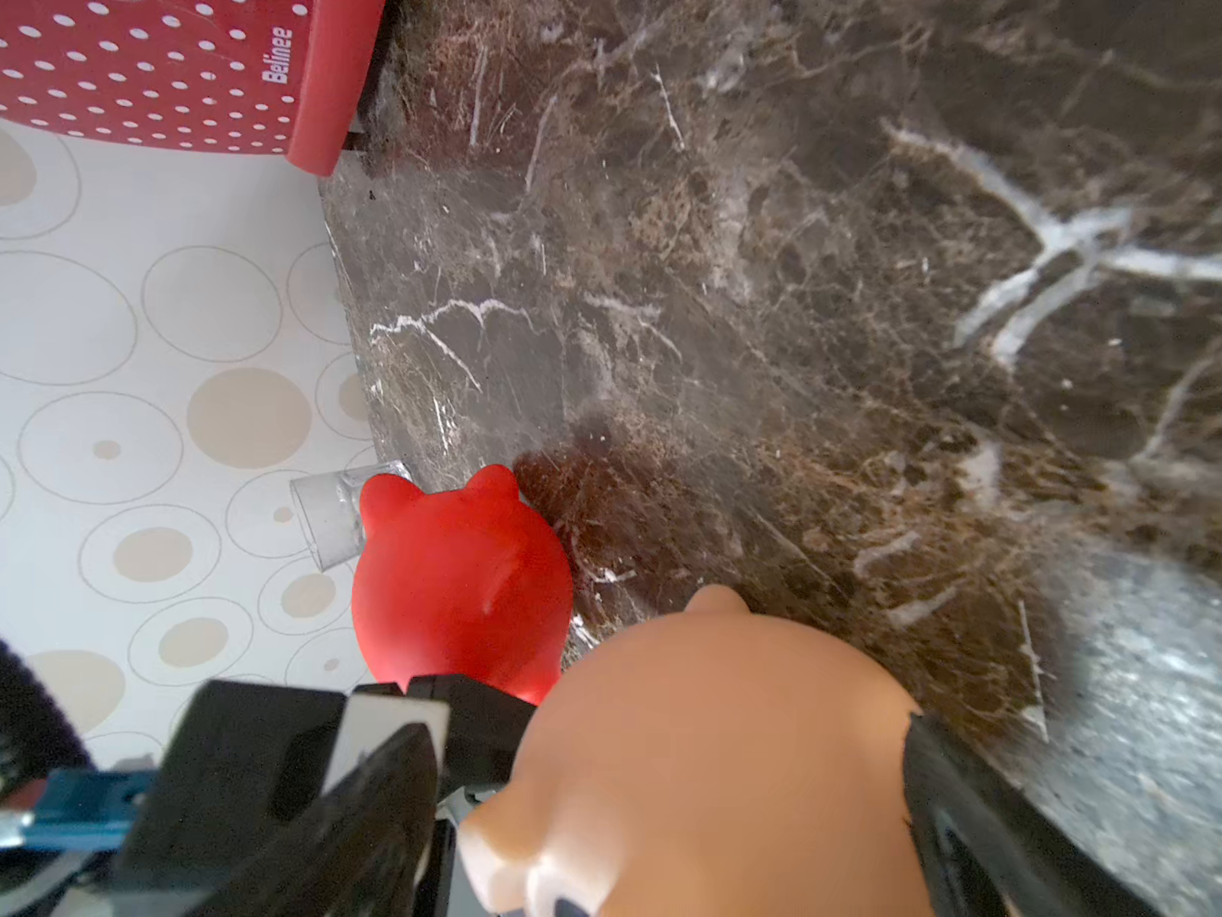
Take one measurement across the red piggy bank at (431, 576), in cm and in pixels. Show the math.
Real size ~ 10.3 cm
Edges: (355, 570), (572, 589)
Apparent size = sqrt((572 - 355)**2 + (589 - 570)**2) = 218 px
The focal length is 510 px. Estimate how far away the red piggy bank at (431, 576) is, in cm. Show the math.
Depth = focal length * real size / apparent size = 510 * 10.3 / 218 = 24.1 cm
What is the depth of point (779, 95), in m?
0.13
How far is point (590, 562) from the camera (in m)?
0.27
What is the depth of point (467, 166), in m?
0.26
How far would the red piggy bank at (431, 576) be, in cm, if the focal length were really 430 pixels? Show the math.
Depth = focal length * real size / apparent size = 430 * 10.3 / 218 = 20.3 cm
